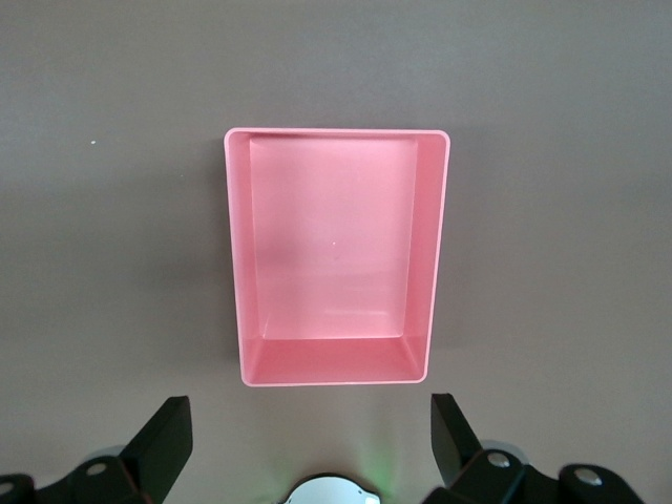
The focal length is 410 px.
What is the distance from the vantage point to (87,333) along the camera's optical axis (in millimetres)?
601

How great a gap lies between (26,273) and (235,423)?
383 millimetres

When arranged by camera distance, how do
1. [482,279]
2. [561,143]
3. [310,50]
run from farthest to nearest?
[482,279], [561,143], [310,50]

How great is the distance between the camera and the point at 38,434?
0.658m

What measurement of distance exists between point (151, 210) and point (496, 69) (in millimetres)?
483

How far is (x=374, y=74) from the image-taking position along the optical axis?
50.2 cm

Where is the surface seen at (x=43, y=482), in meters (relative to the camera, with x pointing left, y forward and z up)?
(0.504, 0.689, -0.391)

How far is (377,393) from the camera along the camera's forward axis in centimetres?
66.2

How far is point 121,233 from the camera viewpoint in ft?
1.817

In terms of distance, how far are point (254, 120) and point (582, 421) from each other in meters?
0.729

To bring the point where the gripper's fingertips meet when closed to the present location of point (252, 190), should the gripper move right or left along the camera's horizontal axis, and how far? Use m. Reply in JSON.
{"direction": "left", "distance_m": 0.104}

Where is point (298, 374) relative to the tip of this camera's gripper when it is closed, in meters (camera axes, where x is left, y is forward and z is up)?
(0.043, 0.383, -0.103)

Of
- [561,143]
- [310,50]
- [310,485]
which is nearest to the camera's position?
[310,50]

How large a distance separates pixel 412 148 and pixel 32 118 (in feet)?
1.575

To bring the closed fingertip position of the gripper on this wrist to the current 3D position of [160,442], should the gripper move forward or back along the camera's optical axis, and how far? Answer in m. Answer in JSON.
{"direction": "back", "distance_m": 0.041}

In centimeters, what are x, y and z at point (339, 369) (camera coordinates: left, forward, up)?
(-0.2, 55.9, -15.9)

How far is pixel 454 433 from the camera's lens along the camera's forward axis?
0.392ft

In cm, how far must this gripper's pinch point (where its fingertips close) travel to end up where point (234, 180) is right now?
35.0

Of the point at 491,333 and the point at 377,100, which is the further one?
the point at 491,333

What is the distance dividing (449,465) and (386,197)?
454mm

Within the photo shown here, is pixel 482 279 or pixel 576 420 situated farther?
pixel 576 420

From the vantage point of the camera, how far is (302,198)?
0.551 metres

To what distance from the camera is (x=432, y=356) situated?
2.112 ft

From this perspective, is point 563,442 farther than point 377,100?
Yes

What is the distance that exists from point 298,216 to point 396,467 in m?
0.485

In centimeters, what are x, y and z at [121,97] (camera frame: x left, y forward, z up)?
(26.8, 49.7, 19.3)

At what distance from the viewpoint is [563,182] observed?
558mm
